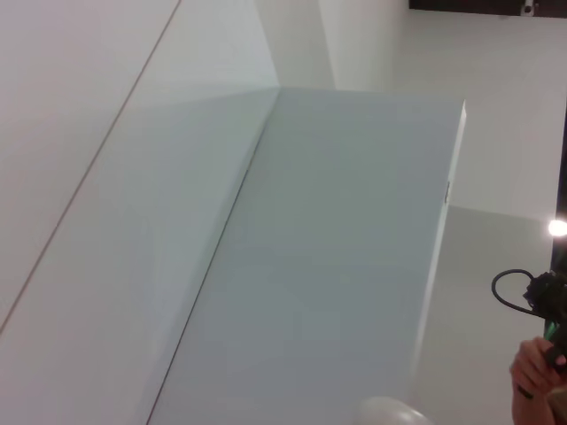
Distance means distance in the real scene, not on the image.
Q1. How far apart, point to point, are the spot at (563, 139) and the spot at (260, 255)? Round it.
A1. About 1.75 metres.

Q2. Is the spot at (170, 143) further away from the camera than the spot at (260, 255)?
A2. nope

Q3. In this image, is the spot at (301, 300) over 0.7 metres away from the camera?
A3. yep

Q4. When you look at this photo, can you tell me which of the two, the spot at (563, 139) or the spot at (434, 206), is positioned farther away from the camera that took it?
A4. the spot at (563, 139)

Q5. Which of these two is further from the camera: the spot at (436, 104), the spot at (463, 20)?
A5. The spot at (463, 20) is further.

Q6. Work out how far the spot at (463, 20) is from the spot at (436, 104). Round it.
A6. Close to 1.74 metres.

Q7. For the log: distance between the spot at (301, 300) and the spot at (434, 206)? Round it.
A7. That's roughly 0.29 metres.

